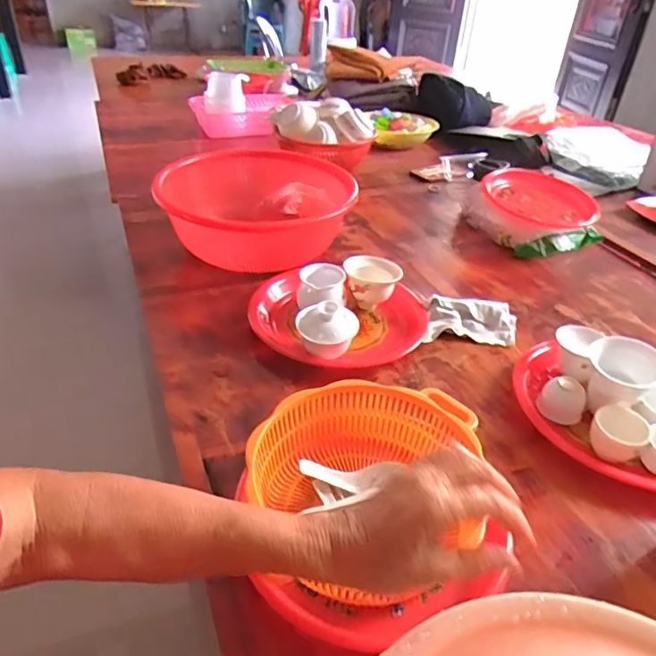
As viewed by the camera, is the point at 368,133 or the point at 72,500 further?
the point at 368,133

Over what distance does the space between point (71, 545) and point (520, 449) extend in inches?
18.89

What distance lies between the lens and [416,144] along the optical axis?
1519 millimetres

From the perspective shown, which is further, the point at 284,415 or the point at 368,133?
the point at 368,133

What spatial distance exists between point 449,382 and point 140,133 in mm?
1284

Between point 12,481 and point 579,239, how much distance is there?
3.412ft

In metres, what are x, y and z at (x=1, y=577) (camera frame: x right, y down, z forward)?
(-0.184, 0.141, 0.298)

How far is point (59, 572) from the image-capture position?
1.037 feet

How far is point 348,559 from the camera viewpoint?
31.8 cm

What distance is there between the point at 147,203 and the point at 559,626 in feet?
3.456

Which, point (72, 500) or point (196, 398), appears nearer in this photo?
point (72, 500)

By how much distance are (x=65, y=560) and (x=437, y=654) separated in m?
0.233

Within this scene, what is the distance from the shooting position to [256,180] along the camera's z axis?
1.115 meters

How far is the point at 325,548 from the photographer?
32.1 cm

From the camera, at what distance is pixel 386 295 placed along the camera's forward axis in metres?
0.802

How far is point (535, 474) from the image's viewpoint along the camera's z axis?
58.1cm

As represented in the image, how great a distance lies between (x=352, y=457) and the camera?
1.926 feet

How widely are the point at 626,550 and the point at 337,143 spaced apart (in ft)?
3.278

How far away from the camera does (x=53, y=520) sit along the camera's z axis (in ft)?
1.013

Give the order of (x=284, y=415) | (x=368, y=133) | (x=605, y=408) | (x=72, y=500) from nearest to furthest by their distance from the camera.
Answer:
(x=72, y=500) < (x=284, y=415) < (x=605, y=408) < (x=368, y=133)

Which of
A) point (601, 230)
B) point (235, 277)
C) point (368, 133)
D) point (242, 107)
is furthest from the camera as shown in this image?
point (242, 107)

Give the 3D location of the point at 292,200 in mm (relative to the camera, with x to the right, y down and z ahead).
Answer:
(-73, -264, 1093)

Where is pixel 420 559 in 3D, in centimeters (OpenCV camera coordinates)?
(5.5, 13.8, 31.4)
